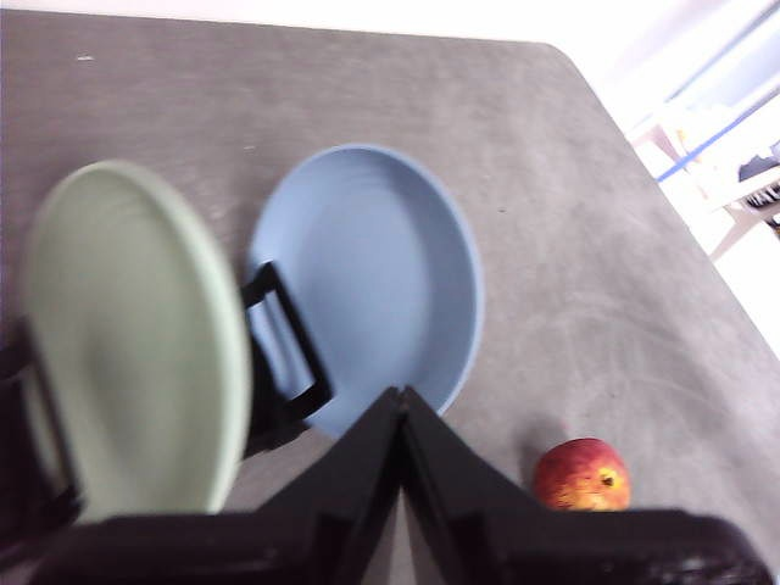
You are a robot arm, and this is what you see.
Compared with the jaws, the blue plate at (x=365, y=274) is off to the left.
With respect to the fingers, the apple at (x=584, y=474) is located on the right.
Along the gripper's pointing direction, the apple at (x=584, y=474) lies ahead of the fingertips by 9.8 inches.
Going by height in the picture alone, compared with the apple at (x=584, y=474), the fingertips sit higher.
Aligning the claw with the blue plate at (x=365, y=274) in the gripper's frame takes 1.0 inches left and 2.2 inches down.
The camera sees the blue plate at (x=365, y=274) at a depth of 15.6 inches.
